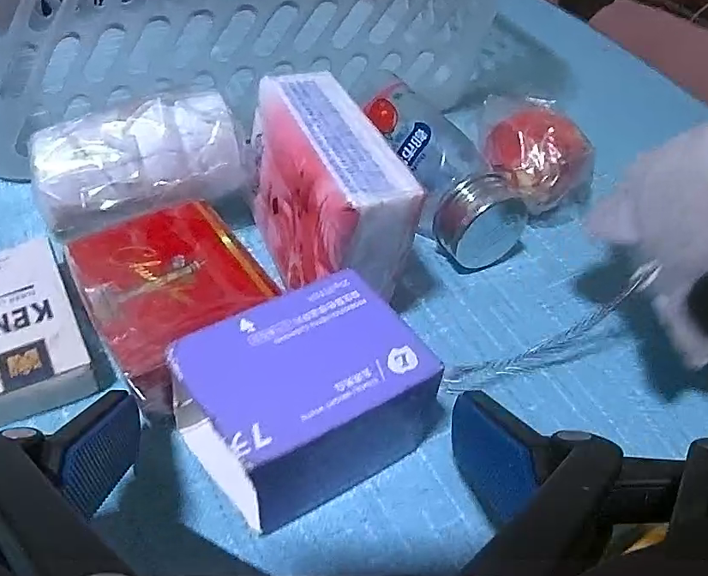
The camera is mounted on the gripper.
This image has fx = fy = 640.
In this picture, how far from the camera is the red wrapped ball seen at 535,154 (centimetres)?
24.0 cm.
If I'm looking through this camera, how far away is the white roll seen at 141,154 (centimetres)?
19.5 cm.
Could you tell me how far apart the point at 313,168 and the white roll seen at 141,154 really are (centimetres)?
6.2 cm.
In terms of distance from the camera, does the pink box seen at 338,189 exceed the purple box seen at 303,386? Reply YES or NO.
YES.
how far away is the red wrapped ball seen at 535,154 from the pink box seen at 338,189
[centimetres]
10.8 cm.
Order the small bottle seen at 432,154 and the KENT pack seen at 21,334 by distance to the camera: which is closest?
The KENT pack.
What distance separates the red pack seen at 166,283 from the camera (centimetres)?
17.9 cm.
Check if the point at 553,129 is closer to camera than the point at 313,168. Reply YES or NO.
NO.
